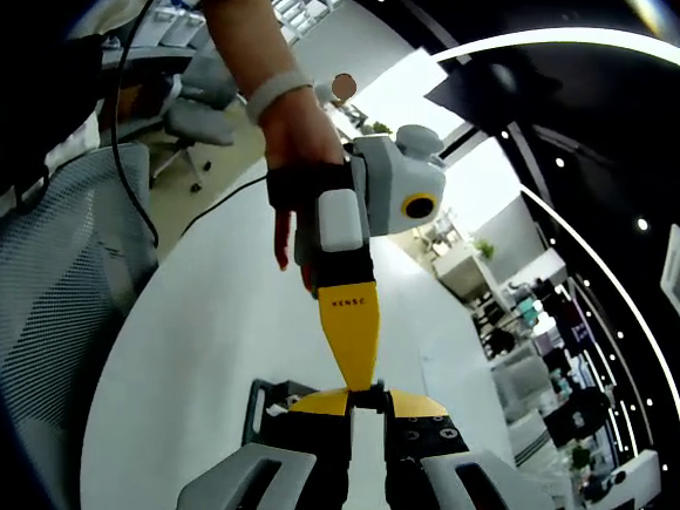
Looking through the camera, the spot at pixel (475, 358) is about 83.7 centimetres away.
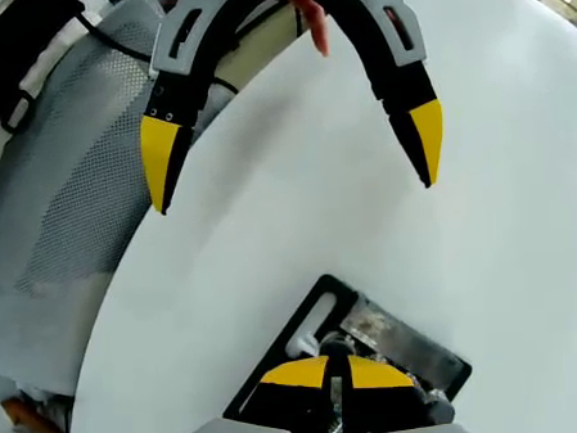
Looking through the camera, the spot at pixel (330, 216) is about 20.2 centimetres away.
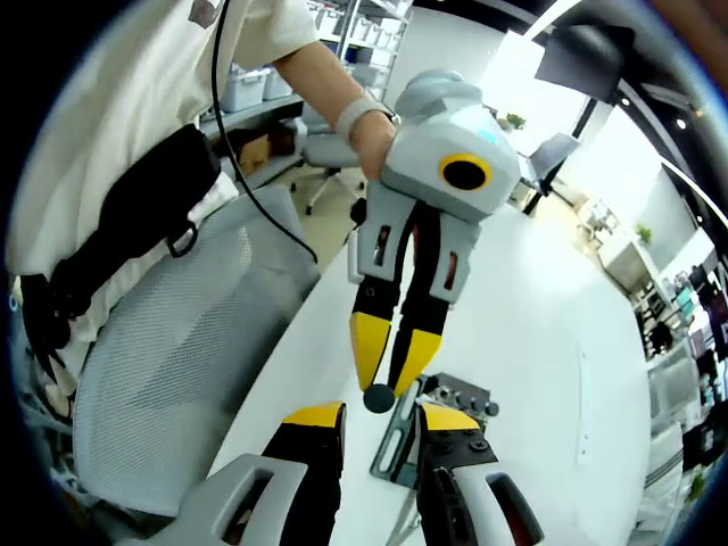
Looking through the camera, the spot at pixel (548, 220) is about 266.9 centimetres away.
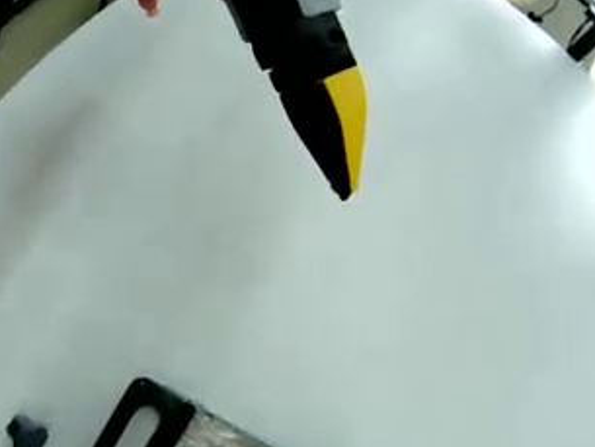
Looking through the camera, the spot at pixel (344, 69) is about 14.1 centimetres away.
